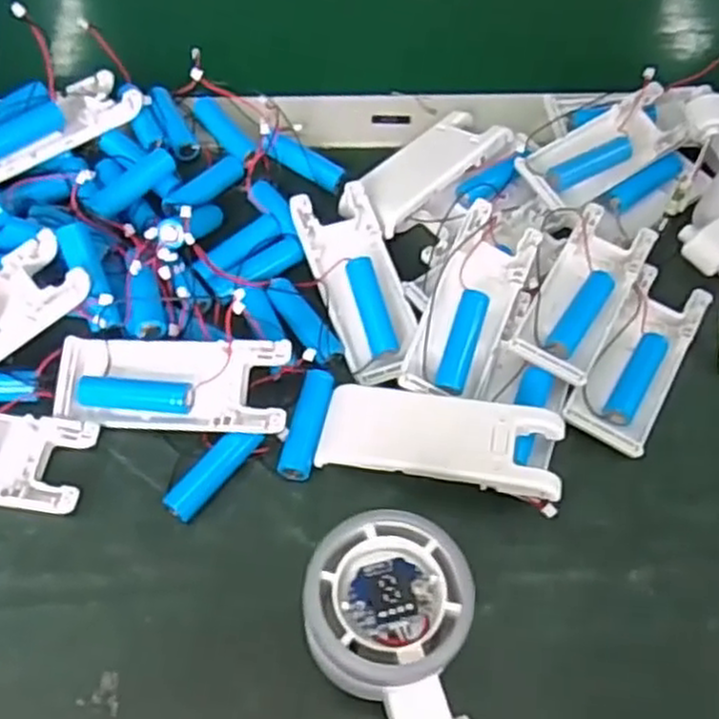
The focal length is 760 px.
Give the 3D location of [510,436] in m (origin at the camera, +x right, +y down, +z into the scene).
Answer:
(0.064, 0.033, 0.322)

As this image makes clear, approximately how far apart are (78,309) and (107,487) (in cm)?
8.2

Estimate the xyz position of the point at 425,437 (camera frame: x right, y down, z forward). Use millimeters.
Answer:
(29, 34, 329)

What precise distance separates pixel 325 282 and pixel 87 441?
134 mm

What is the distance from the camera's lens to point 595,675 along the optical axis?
0.302 metres

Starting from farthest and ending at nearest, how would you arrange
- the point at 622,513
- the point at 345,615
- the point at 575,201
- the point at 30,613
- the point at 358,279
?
the point at 575,201
the point at 358,279
the point at 622,513
the point at 30,613
the point at 345,615

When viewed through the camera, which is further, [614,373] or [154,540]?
[614,373]

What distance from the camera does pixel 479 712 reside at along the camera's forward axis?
292 mm

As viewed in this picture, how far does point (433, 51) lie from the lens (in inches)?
25.49

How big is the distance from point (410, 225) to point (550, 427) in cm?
13.9

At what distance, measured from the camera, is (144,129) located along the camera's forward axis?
414 millimetres

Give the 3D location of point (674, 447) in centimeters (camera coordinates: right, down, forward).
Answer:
(14.7, 4.1, 35.2)

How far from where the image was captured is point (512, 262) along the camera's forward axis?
1.235ft

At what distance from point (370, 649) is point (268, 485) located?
3.94 inches

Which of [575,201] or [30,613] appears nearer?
[30,613]

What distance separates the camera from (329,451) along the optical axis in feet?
1.092

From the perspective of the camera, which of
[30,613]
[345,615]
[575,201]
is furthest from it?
[575,201]

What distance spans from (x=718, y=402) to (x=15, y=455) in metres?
0.327

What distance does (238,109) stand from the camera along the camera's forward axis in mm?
429

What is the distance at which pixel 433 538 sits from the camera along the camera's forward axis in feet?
0.906

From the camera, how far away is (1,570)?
0.309 meters

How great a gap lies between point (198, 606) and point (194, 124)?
26.6cm

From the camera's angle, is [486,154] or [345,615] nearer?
[345,615]
